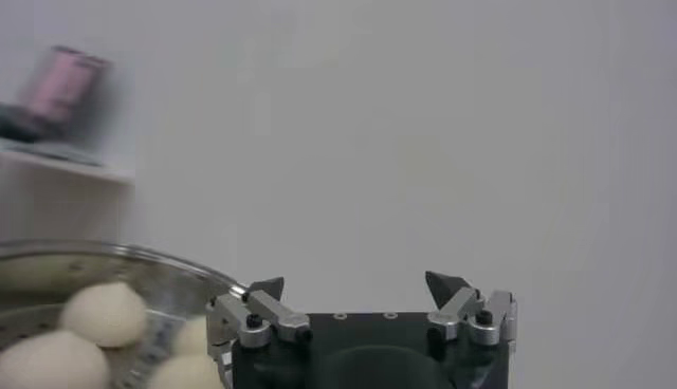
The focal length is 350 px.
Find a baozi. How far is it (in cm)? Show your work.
Position in the image: (103, 311)
Endpoints: (74, 296), (144, 330)
Size in the image = sqrt((144 - 74)^2 + (330 - 296)^2) = 78 px
Actual size: about 7.6 cm
Depth = focal length * actual size / size in the image = 350 * 7.6 / 78 = 34.1 cm
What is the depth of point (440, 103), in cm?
58.4
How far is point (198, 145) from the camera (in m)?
0.81
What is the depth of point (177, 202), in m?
0.81
